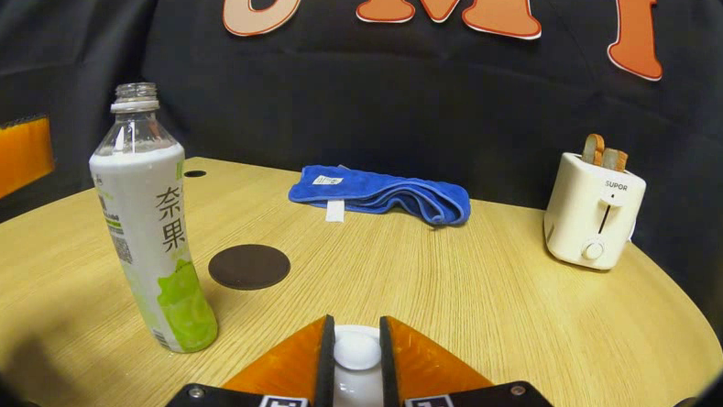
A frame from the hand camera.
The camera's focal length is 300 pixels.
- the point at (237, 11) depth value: 0.58 meters
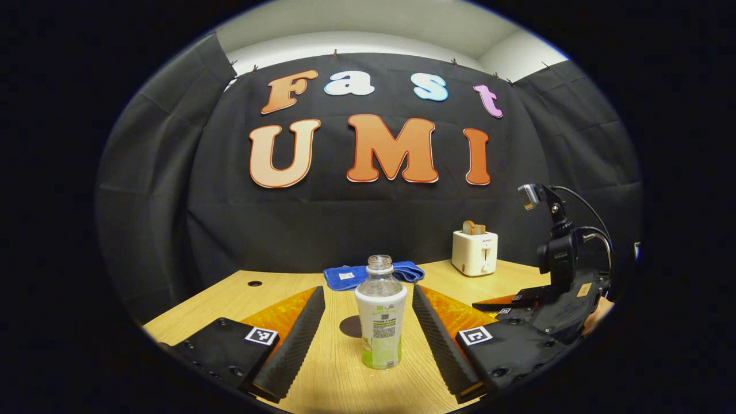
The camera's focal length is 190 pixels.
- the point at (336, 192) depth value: 0.59 meters
